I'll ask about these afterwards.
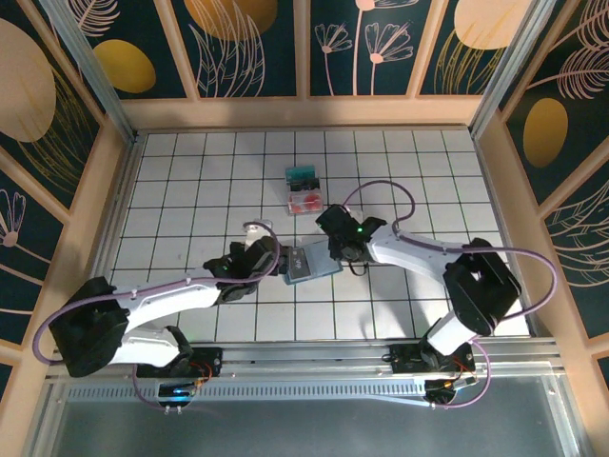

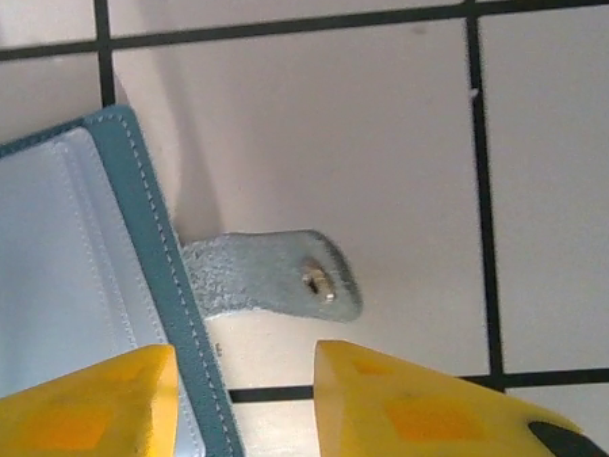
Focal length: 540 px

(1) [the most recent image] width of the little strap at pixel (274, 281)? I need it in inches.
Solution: 0.8 in.
